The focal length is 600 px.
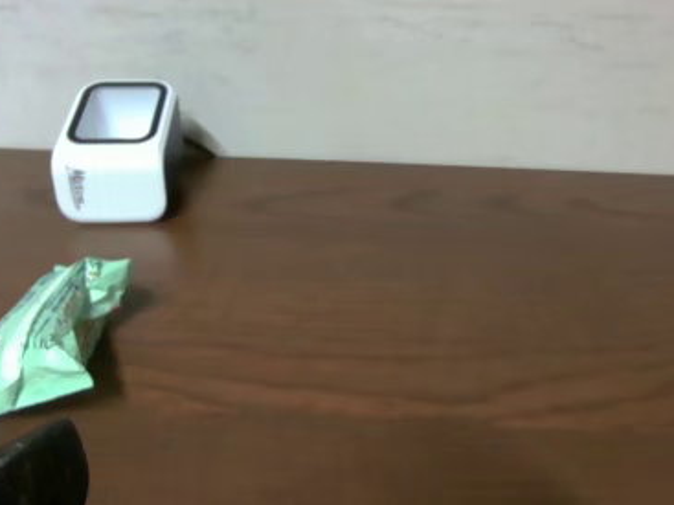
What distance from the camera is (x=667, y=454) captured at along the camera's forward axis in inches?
11.25

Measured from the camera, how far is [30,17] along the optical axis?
565 millimetres

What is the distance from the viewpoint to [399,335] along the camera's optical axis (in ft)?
1.219

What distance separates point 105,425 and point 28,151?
1.365ft

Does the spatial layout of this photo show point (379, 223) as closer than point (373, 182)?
Yes

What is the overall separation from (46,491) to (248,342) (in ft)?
0.933

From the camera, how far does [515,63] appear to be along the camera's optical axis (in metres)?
0.529

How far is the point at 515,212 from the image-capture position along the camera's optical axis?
0.508 metres

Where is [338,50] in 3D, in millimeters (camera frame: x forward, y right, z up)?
(544, 3, 184)

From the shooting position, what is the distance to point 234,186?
0.557 m

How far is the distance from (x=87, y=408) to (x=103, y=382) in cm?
1.9

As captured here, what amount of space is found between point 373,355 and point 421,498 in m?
0.101

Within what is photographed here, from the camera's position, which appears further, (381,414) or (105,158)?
(105,158)

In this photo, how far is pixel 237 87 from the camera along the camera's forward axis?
0.575 metres

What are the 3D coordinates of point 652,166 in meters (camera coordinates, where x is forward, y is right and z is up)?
(0.563, 0.311, 0.085)

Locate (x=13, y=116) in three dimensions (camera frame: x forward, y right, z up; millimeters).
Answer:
(620, -324, 137)

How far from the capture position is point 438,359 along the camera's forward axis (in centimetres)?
35.2

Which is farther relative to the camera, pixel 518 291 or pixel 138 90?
pixel 138 90

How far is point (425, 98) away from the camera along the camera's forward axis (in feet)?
1.827

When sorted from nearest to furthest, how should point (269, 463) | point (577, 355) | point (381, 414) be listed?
point (269, 463) < point (381, 414) < point (577, 355)

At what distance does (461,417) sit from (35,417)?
22.4 cm

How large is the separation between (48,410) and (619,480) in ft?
0.961

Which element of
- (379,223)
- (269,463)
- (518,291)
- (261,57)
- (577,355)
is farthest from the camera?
(261,57)
